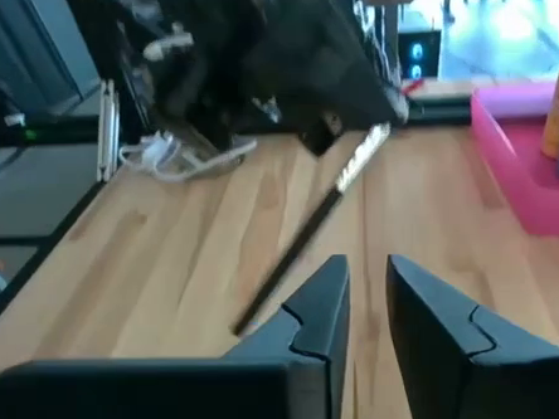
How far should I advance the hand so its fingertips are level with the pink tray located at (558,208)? 29.0 centimeters
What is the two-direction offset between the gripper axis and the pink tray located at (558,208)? 21.4 centimeters to the right; 9.2 centimeters down
